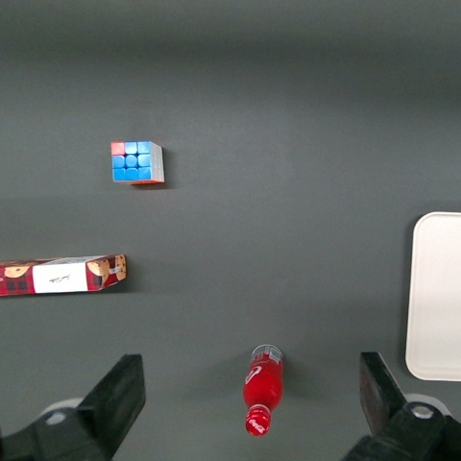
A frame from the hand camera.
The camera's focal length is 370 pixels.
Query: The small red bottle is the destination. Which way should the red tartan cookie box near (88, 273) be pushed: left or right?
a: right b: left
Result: a
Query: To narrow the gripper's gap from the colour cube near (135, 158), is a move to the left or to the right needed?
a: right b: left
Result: b
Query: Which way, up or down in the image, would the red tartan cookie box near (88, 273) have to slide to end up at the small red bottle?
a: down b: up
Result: a
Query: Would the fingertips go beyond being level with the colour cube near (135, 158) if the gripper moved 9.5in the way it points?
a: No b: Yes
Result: a
